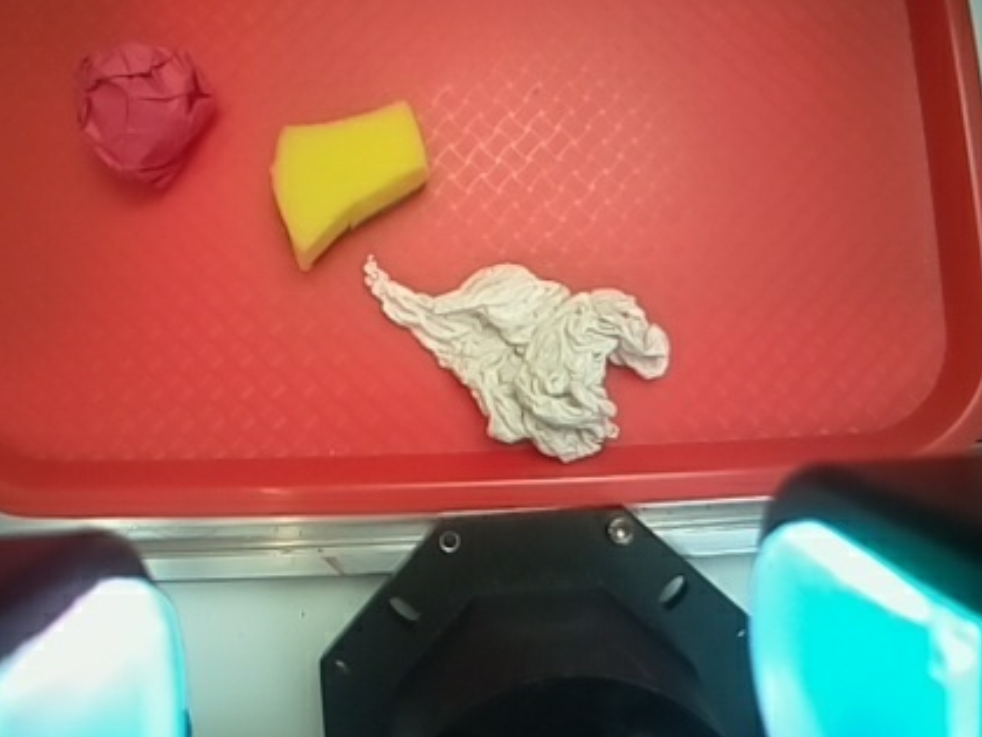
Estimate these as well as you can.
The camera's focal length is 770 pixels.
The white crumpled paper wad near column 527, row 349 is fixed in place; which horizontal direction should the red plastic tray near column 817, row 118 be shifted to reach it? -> left
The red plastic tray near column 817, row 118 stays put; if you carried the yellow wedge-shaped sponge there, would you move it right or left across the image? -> right
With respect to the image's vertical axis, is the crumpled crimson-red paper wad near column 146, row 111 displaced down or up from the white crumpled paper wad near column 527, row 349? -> up
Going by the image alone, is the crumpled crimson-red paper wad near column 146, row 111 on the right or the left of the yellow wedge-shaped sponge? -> left
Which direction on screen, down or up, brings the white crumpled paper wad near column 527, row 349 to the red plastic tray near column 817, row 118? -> up
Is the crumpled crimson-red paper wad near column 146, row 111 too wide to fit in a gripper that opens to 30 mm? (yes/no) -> Yes
